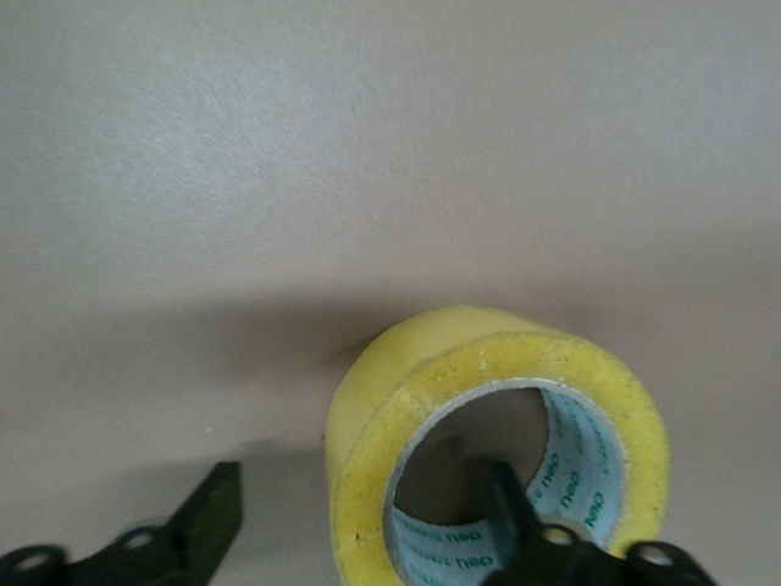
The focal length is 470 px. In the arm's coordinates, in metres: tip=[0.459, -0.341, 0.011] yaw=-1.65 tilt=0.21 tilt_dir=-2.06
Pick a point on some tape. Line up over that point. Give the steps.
Tape: pixel (403, 404)
Going straight down, the gripper lands at: (364, 477)
Offset right in the image ≈ 0.007 m
Offset up in the image ≈ 0.039 m
Image right, in the arm's axes = (cos(yaw), sin(yaw)) = (cos(-1.65), sin(-1.65)) = (-0.079, -0.997)
Image up, in the arm's axes = (-sin(yaw), cos(yaw)) = (0.997, -0.079)
Move = offset right × image right + offset up × image up = 0.007 × (-0.079, -0.997) + 0.039 × (0.997, -0.079) = (0.038, -0.010) m
New position = tip + move = (0.459, -0.341) + (0.038, -0.010) = (0.497, -0.351) m
Distance to move = √(0.038² + (-0.010)²) = 0.039 m
Lined up before moving (within 0.02 m)? 0.039 ≥ 0.02, so no
